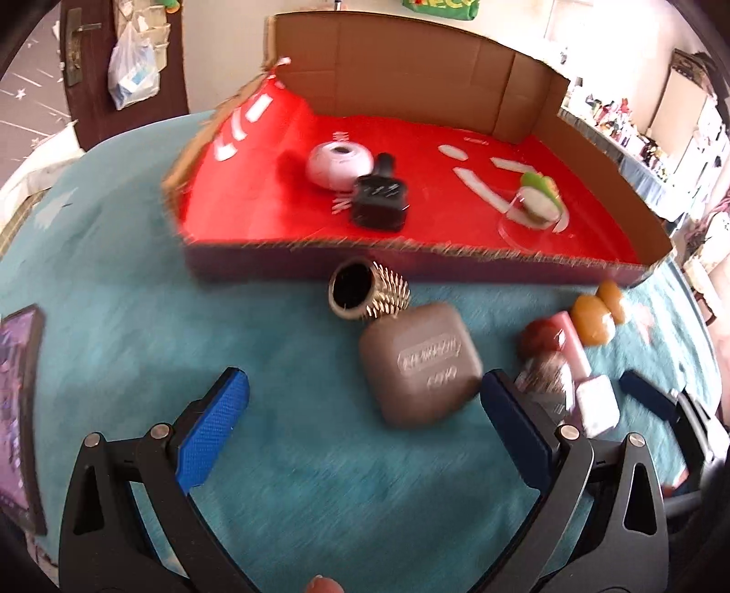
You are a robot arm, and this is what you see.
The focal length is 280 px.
**Question:** If the gripper always grabs whichever remaining object is closest to the camera, would it grab the black bottle at [379, 203] earlier than the brown eye-shadow bottle at [418, 365]?
**Answer:** no

**Question:** Assuming the brown eye-shadow bottle at [418, 365] and the black bottle at [379, 203] were identical in real size, which would cover fewer pixels, the brown eye-shadow bottle at [418, 365] or the black bottle at [379, 203]?
**Answer:** the black bottle

